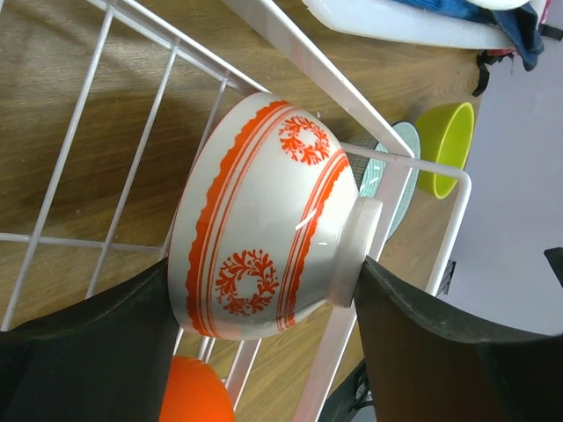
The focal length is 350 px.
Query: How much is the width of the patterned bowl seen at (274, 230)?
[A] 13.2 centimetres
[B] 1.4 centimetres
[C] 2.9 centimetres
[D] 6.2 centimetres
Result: D
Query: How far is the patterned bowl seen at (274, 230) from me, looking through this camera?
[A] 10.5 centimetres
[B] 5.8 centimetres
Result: A
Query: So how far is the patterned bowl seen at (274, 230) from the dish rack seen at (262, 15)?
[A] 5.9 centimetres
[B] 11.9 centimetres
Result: A
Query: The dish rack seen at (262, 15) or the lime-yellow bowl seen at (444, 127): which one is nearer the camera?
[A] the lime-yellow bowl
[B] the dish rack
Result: B
